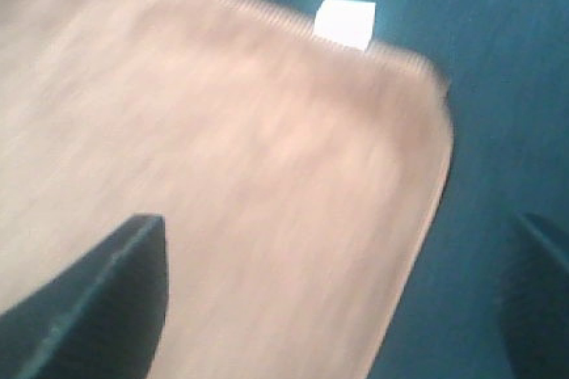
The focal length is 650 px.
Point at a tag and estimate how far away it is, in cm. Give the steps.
Position in the image: (345, 21)
Edges: (315, 17), (373, 27)
Size in the image = √((373 − 315)² + (27 − 17)²) = 59 px
Actual size ≈ 2.9 cm
Depth = focal length × actual size / size in the image = 650 × 2.9 / 59 = 31.9 cm
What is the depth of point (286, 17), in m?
0.322
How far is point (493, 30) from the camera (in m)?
0.321
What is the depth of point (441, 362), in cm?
27.0
